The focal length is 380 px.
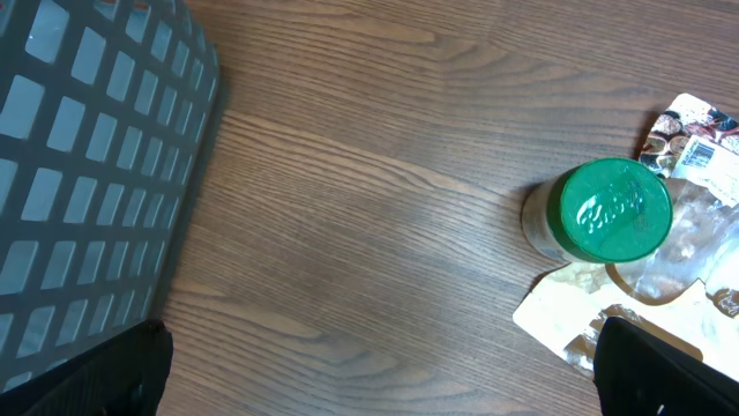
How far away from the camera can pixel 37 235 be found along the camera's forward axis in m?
0.179

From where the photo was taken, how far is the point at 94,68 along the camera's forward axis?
18.7cm

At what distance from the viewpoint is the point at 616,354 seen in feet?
0.286

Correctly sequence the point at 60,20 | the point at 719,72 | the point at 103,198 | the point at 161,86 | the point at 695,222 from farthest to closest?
the point at 719,72 > the point at 695,222 > the point at 161,86 > the point at 103,198 > the point at 60,20

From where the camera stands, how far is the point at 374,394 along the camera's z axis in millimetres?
310

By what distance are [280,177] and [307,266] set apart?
0.084 metres

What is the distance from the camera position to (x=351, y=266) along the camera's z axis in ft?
1.064

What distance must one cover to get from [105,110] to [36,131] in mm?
40

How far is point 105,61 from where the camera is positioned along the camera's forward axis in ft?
0.632

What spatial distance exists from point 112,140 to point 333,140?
0.564 feet

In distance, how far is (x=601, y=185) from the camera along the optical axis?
229 millimetres

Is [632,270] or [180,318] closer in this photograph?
[632,270]

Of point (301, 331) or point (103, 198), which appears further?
point (301, 331)

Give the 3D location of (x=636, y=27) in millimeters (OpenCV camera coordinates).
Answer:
(231, -159, 323)

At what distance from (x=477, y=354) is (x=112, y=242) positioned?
27.6cm

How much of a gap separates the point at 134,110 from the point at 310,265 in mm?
175

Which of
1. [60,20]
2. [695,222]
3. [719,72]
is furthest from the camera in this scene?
[719,72]

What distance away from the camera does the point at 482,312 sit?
0.308 meters

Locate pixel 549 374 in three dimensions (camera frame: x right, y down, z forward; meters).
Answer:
(0.142, 0.132, 0.297)

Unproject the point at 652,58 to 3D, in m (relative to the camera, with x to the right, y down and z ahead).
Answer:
(0.242, -0.129, 0.318)

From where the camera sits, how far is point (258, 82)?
0.353 meters

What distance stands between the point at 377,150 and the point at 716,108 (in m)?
0.284

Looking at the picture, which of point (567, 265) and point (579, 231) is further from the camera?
point (567, 265)
